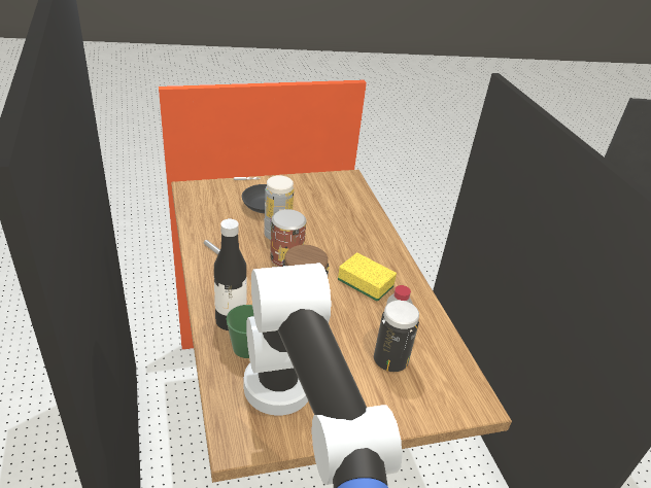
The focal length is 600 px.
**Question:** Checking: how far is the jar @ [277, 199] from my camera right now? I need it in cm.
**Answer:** 130.6 cm

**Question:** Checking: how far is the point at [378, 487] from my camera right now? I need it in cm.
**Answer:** 71.8 cm

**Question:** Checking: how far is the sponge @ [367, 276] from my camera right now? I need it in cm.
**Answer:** 125.0 cm

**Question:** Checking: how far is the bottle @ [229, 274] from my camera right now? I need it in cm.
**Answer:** 105.7 cm

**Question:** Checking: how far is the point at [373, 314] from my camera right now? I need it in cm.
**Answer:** 121.5 cm

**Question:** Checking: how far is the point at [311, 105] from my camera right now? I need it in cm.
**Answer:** 159.8 cm

